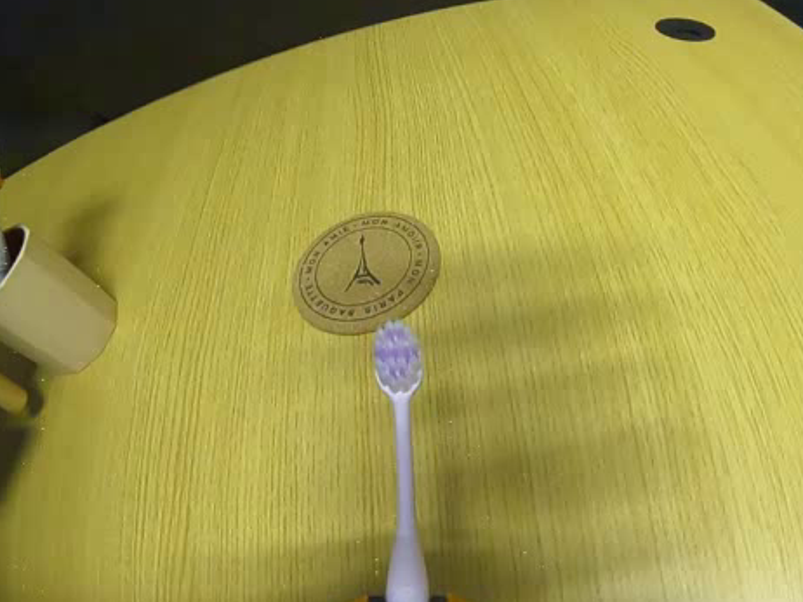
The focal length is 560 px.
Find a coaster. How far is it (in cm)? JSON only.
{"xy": [362, 280], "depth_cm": 31.7}
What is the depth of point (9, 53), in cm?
39.3
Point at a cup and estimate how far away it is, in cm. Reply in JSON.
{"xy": [46, 310], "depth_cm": 31.4}
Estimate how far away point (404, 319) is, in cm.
29.8
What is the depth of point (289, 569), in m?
0.248
